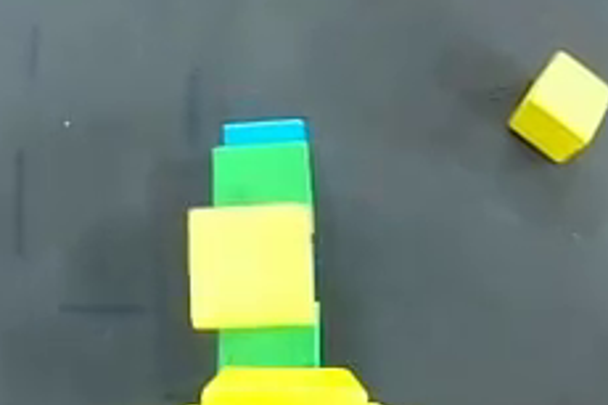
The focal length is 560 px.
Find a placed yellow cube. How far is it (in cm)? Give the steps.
Position in the image: (247, 255)
Edge pixels: (188, 270), (312, 263)
Size in the image = sqrt((312 - 188)**2 + (270 - 263)**2) = 124 px
Real size ~ 3.1 cm
Depth = focal length * real size / size in the image = 560 * 3.1 / 124 = 14.0 cm
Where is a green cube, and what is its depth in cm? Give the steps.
Position in the image: (247, 176)
Edge pixels: (212, 174), (310, 174)
Size in the image = 310 - 212 = 98 px
Real size ~ 3.0 cm
Depth = focal length * real size / size in the image = 560 * 3.0 / 98 = 17.1 cm
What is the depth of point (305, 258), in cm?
13.8
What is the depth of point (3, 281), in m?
0.231
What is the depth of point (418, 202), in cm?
22.8
